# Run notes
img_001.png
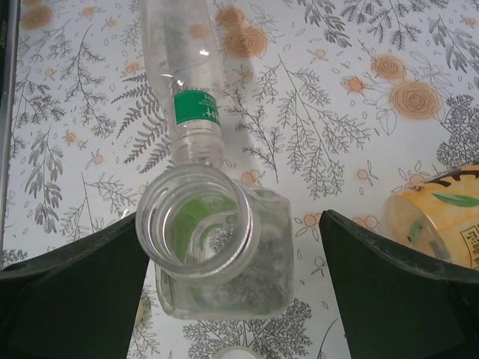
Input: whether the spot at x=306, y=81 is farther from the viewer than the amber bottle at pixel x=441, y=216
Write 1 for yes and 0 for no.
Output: 1
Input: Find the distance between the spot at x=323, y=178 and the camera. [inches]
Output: 9.5
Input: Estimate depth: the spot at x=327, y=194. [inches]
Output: 9.3
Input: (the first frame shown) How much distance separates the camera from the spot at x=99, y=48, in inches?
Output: 12.9
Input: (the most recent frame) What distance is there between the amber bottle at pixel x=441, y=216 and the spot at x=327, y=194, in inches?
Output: 3.4
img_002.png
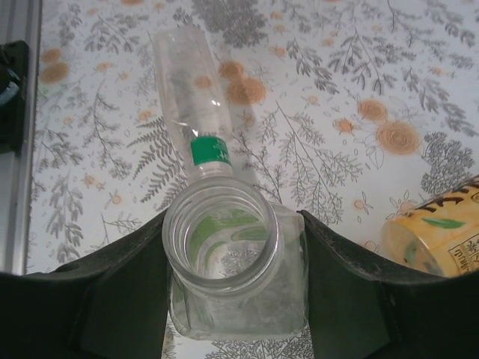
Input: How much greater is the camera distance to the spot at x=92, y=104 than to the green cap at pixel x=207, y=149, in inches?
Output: 4.4
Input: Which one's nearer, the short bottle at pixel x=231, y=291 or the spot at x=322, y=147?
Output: short bottle at pixel x=231, y=291
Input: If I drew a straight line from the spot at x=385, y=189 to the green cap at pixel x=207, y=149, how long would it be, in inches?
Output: 6.6
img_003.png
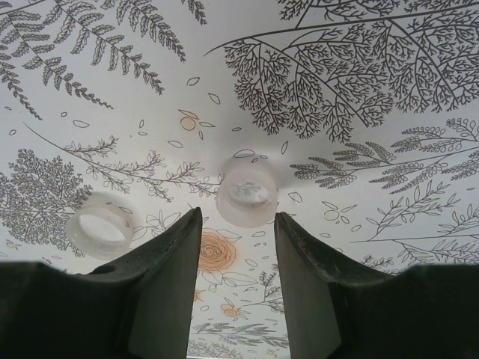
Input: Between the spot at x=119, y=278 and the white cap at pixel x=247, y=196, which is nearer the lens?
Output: spot at x=119, y=278
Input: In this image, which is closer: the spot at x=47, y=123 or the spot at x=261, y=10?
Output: spot at x=261, y=10
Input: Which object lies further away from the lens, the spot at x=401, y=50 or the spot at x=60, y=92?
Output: spot at x=60, y=92
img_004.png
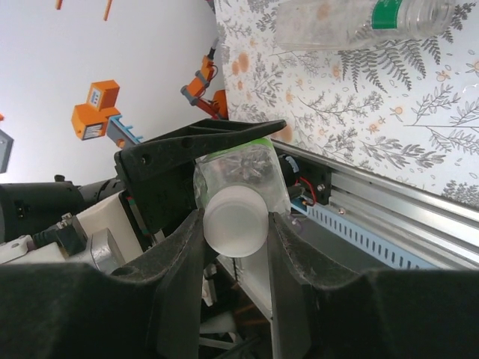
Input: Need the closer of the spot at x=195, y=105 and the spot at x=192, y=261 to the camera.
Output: spot at x=192, y=261
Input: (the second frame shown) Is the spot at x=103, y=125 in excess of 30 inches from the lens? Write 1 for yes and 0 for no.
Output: 0
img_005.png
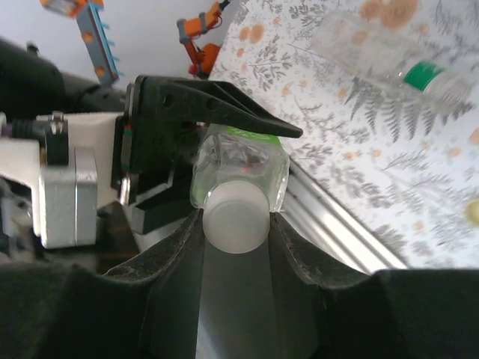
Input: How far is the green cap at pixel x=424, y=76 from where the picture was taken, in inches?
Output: 12.3
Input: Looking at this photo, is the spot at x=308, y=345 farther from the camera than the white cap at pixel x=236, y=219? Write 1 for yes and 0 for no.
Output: 0
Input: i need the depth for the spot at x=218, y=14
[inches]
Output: 27.7
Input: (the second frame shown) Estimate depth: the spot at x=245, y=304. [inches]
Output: 4.8
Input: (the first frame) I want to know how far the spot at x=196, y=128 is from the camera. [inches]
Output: 8.4
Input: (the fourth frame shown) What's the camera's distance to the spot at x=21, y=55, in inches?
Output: 22.1
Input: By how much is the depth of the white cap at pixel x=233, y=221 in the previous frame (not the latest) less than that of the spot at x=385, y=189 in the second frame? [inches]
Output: 5.2
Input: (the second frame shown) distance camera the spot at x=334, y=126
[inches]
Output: 12.3
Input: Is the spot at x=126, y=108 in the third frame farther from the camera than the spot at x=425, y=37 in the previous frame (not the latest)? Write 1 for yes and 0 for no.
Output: 0
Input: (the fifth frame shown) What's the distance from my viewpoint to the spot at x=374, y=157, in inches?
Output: 15.9
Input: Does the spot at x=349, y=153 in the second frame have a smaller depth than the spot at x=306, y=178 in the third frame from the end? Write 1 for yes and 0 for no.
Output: 0
